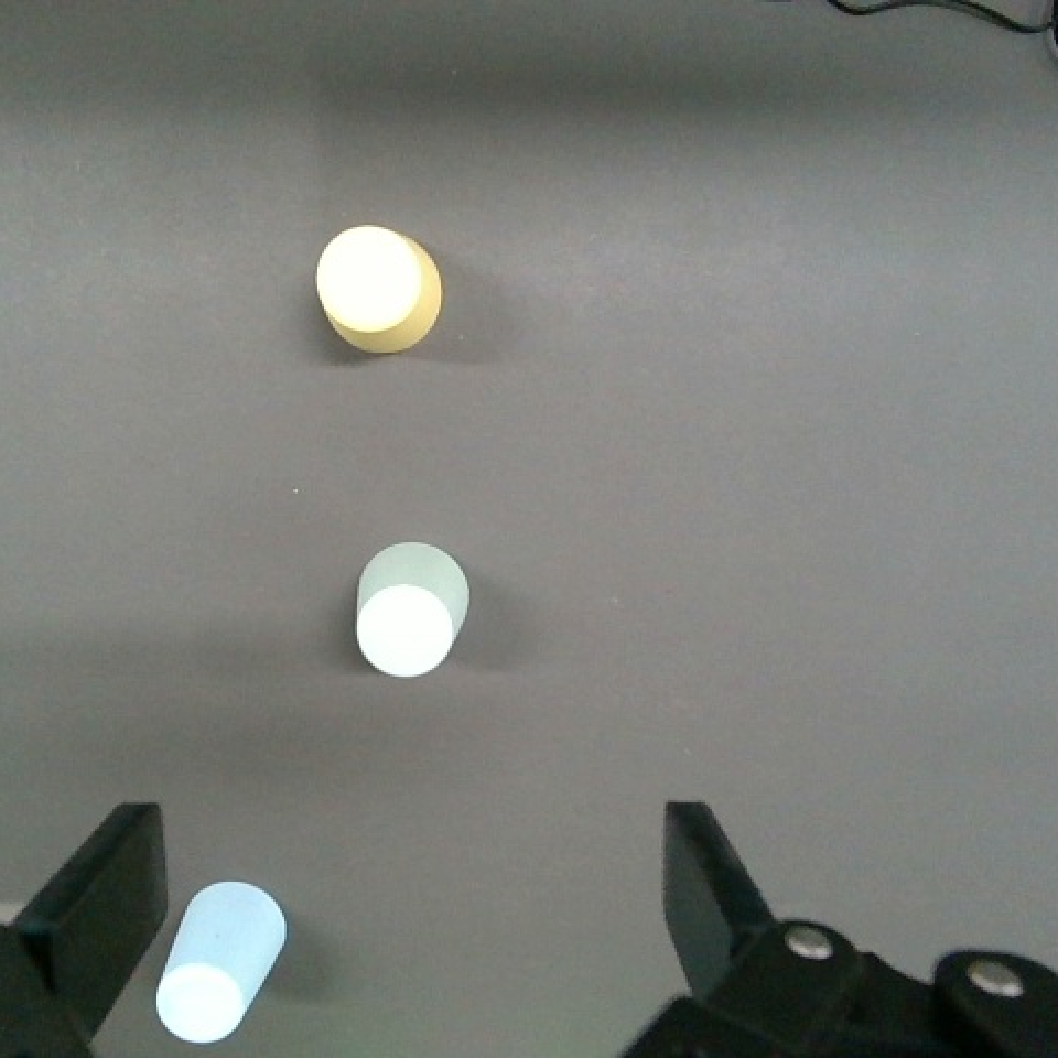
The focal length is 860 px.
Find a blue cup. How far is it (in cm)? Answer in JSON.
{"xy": [217, 964], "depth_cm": 54.1}
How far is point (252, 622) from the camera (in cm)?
58.7
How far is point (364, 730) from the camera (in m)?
0.60
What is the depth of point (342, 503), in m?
0.57
